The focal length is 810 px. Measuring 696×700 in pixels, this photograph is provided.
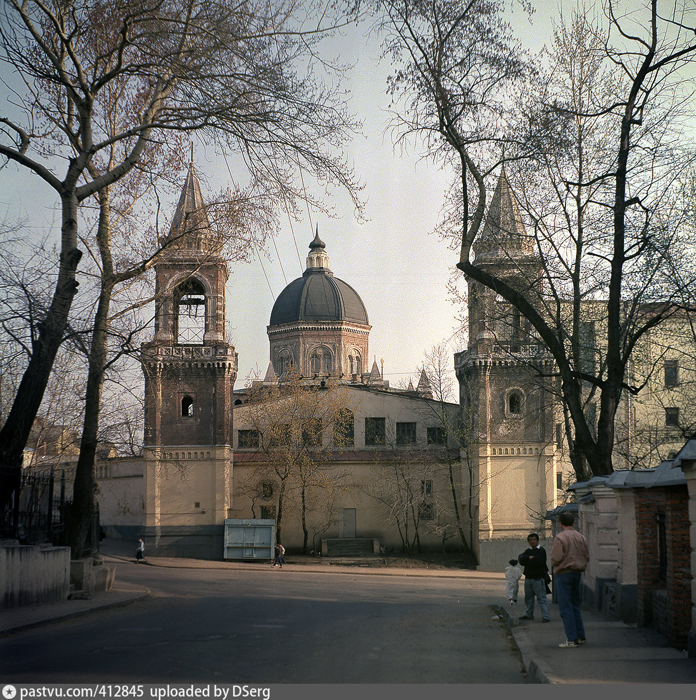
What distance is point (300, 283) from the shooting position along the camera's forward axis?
237 feet

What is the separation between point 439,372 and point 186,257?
51.0ft

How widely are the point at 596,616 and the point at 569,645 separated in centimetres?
366

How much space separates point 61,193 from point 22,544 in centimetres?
624

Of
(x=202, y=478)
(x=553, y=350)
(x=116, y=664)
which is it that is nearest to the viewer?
(x=116, y=664)

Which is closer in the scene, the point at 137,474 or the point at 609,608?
the point at 609,608

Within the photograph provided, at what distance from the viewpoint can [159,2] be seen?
12.1 m

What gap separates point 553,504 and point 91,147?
110 ft

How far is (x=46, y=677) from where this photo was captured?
25.7 feet

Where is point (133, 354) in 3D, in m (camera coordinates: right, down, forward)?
(-4.29, 0.08, 16.12)

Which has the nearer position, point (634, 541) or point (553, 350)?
point (634, 541)

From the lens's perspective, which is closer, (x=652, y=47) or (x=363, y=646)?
(x=363, y=646)

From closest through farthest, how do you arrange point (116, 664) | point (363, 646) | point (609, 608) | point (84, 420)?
point (116, 664)
point (363, 646)
point (609, 608)
point (84, 420)

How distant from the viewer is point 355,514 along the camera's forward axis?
44969 mm

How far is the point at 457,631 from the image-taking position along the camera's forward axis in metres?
12.6

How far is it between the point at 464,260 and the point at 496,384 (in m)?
27.7

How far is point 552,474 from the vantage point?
41.6m

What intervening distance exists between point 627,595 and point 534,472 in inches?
1197

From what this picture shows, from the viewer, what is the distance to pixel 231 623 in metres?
12.7

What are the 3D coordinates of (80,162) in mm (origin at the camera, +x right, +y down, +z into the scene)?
(-4550, -3191, 13719)

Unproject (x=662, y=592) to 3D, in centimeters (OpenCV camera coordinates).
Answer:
(409, 315, 1046)

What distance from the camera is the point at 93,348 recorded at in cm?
1397

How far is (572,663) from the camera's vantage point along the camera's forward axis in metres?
8.50
